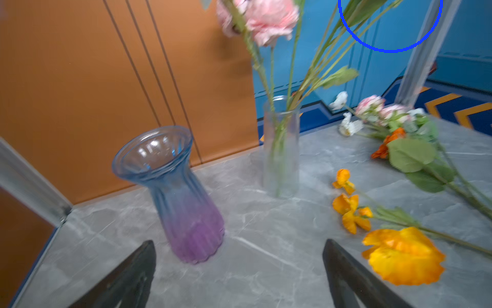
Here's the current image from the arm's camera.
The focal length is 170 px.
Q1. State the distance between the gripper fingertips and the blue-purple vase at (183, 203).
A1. About 18.4 centimeters

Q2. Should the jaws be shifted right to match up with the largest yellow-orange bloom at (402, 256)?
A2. Yes

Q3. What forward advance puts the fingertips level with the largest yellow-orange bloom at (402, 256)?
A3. About 4.8 centimeters

